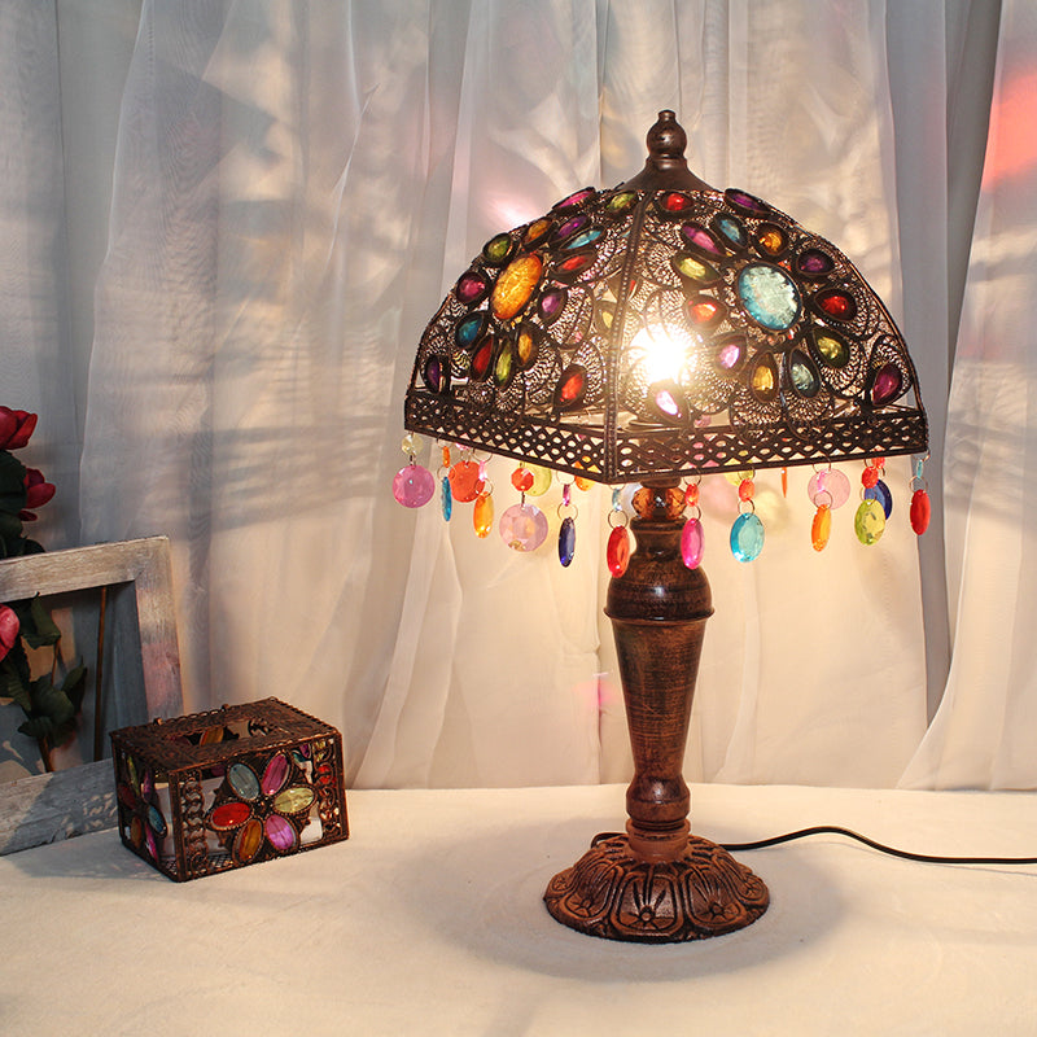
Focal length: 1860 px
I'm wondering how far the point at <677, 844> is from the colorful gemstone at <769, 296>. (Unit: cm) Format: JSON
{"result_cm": 33.4}
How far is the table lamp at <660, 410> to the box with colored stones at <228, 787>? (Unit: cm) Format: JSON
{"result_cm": 40.2}
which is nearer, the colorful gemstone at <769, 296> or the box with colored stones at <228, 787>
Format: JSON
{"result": "colorful gemstone"}
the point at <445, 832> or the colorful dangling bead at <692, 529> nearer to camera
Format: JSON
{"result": "colorful dangling bead at <692, 529>"}
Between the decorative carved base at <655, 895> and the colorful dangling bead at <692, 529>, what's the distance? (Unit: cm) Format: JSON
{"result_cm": 23.3}
